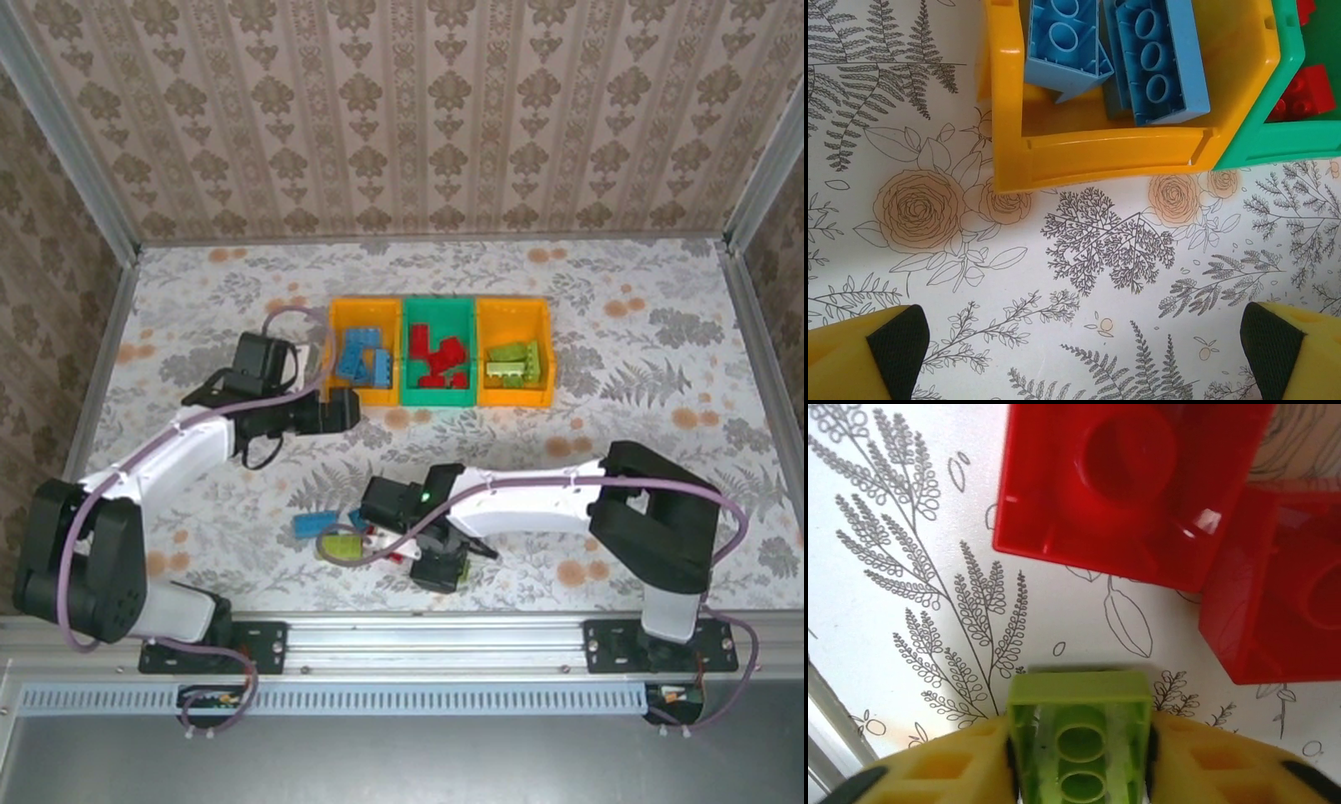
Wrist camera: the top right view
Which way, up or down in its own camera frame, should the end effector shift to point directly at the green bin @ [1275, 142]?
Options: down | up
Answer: up
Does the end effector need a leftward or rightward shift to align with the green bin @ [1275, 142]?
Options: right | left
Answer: right
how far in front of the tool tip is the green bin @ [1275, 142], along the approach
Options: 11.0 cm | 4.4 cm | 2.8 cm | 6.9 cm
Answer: 11.0 cm
